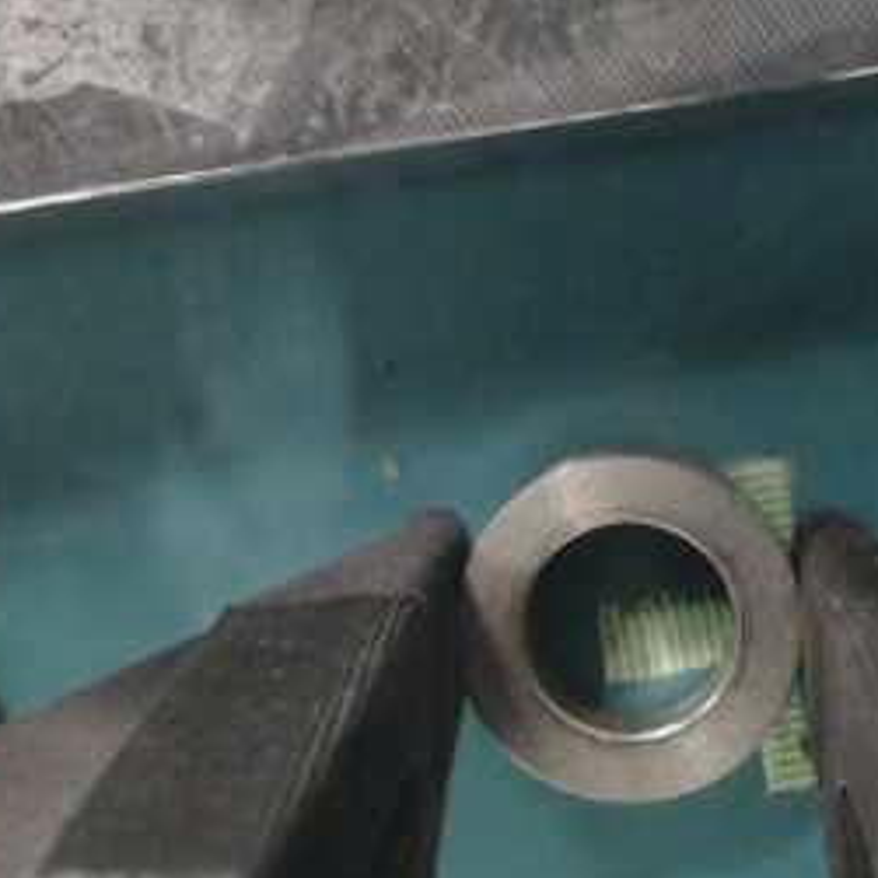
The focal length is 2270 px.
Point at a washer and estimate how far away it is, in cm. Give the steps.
Position in the image: (589, 760)
Endpoints: (633, 456), (633, 802)
Apparent size = 802 - 456 = 346 px
Actual size ≈ 2.6 cm
Distance from the camera = focal length * actual size / apparent size = 2270 * 2.6 / 346 = 17.1 cm
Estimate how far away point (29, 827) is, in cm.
9.6
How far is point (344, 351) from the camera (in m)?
0.17
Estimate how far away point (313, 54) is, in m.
0.14
